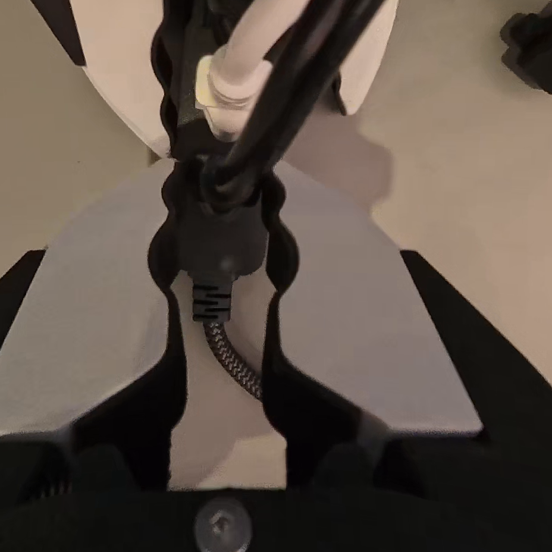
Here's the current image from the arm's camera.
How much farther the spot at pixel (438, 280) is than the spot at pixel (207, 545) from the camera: thirty-seven millimetres.
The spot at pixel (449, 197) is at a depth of two hundred three millimetres.
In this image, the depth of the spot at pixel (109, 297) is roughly eighty-four millimetres.
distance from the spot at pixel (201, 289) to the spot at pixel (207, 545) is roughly one hundred twenty-five millimetres
